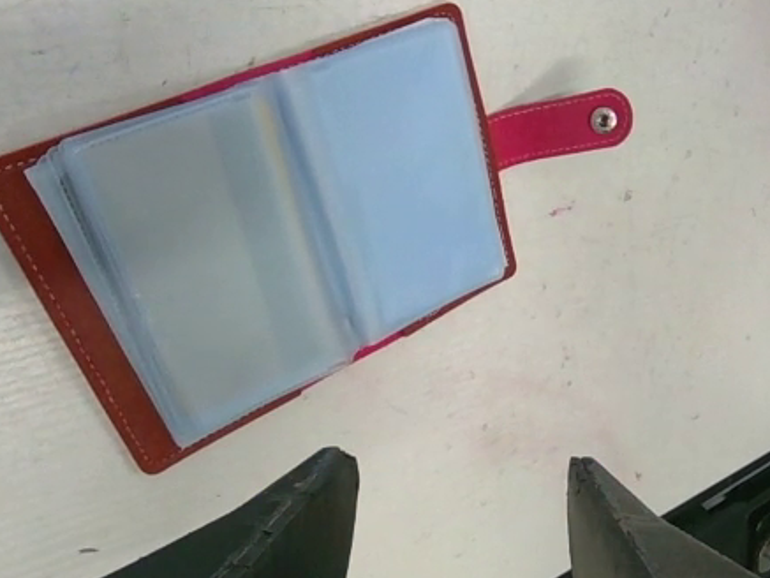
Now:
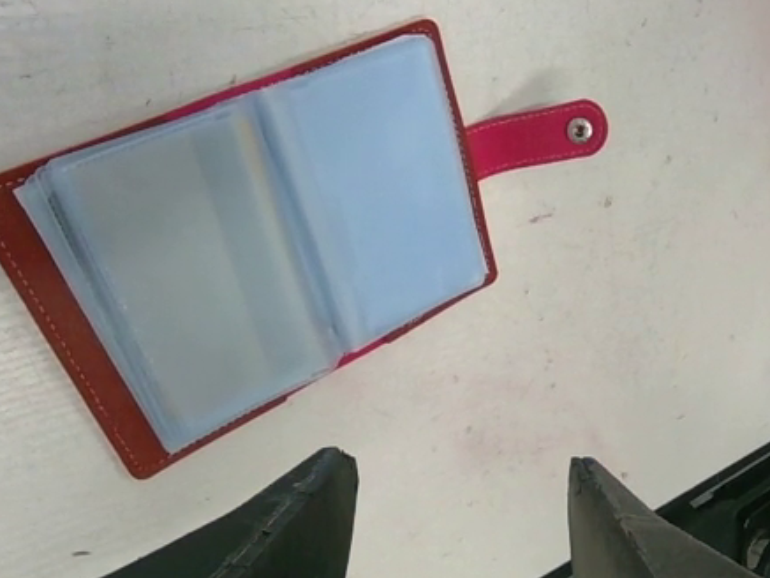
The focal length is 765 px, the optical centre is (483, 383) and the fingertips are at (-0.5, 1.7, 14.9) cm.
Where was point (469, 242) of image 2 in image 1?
[489, 234]
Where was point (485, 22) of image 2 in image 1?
[508, 7]
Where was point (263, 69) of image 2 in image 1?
[283, 50]
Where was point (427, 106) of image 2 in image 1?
[449, 93]
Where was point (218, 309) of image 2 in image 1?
[233, 300]
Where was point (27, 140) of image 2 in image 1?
[38, 118]
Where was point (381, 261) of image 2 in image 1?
[399, 254]
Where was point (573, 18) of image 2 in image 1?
[597, 6]
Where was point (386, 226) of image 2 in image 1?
[406, 216]
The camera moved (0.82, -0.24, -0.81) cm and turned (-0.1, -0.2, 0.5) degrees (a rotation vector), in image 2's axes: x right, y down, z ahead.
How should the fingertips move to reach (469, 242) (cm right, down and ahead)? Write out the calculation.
Same point in image 1: (489, 234)
Lens distortion: small
Without the rotation = (489, 234) rotated by (0.1, 0.2, -0.5) degrees = (490, 233)
Parallax in x = 490 − 469 = 21 px
Pixels from centre = 490 − 483 = 7 px
Depth = (focal length × move right − pixels from centre × move ahead) ÷ parallax = (765 × 0.82 − 7 × (-0.81)) ÷ 21 = (627.3 − (-5.67)) ÷ 21 = 632.97 ÷ 21 = 30.1 cm
Right of the camera = (x − centre x) × depth ÷ focal length = (469 − 483) × 30.1 ÷ 765 = -0.6 cm
Down from the camera = (y − centre y) × depth ÷ focal length = (242 − 383) × 30.1 ÷ 765 = -5.5 cm
From the fingertips = (right, down, depth) − fingertips = (-0.6, -5.5, 30.1) − (-0.5, 1.7, 14.9) = (-0.1, -7.2, 15.2) cm
Between the fingers? no
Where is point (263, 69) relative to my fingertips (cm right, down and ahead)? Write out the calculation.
Same point in image 1: (283, 50)
Lens distortion: small
Without the rotation = (283, 50) rotated by (0.1, 0.2, -0.5) degrees = (283, 50)
Parallax in x = 283 − 263 = 20 px
Pixels from centre = 283 − 483 = -200 px
Depth = (focal length × move right − pixels from centre × move ahead) ÷ parallax = (765 × 0.82 − (-200) × (-0.81)) ÷ 20 = (627.3 − 162) ÷ 20 = 465.3 ÷ 20 = 23.3 cm
Right of the camera = (x − centre x) × depth ÷ focal length = (263 − 483) × 23.3 ÷ 765 = -6.7 cm
Down from the camera = (y − centre y) × depth ÷ focal length = (69 − 383) × 23.3 ÷ 765 = -9.6 cm
From the fingertips = (right, down, depth) − fingertips = (-6.7, -9.6, 23.3) − (-0.5, 1.7, 14.9) = (-6.2, -11.3, 8.4) cm
Between the fingers? no
